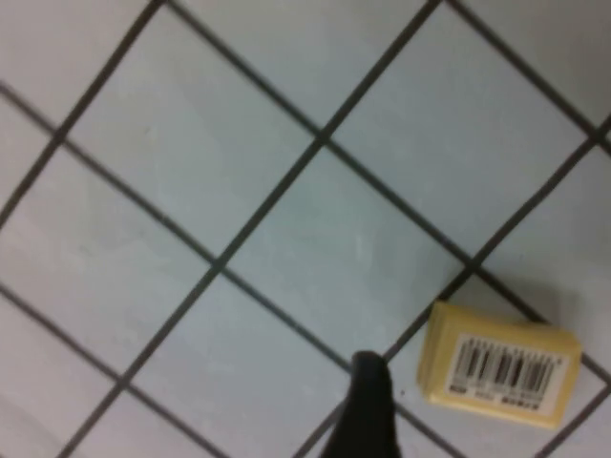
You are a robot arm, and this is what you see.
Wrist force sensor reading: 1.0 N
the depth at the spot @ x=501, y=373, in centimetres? 31.2 centimetres
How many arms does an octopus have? An octopus has eight arms.
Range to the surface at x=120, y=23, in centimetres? 31.0 centimetres
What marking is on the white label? It has a barcode of dark vertical bars.
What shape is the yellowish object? A rectangular box shape
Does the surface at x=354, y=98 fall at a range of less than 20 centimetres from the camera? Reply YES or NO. NO
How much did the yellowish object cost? I can't tell its price from the photo.
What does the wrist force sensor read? 1.0 N
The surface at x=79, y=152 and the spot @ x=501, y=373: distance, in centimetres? 26.5 centimetres
